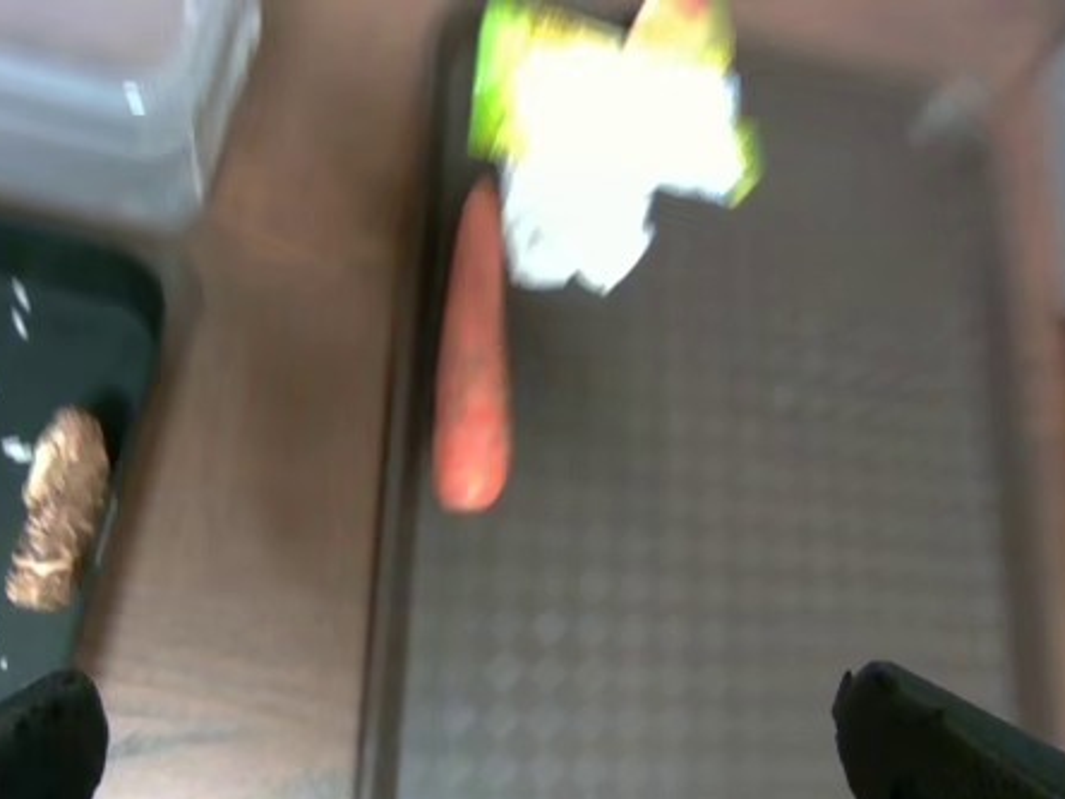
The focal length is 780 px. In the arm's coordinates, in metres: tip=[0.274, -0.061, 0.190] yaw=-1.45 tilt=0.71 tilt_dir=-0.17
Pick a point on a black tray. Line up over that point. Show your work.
Black tray: pixel (751, 531)
Going straight down, the gripper lands at: (337, 638)
Offset right in the picture: about 0.175 m
Offset up in the picture: about 0.044 m
Picture right, in the arm's axes = (cos(yaw), sin(yaw)) = (cos(-1.45), sin(-1.45)) = (0.121, -0.993)
Picture up, in the arm's axes = (-sin(yaw), cos(yaw)) = (0.993, 0.121)
Move = offset right * picture right + offset up * picture up = 0.175 * (0.121, -0.993) + 0.044 * (0.993, 0.121) = (0.065, -0.168) m
Target = tip + move = (0.274, -0.061) + (0.065, -0.168) = (0.339, -0.229) m
Distance to move = sqrt(0.065^2 + (-0.168)^2) = 0.180 m
Lined up to begin with (within 0.02 m)? 0.180 >= 0.02, so no
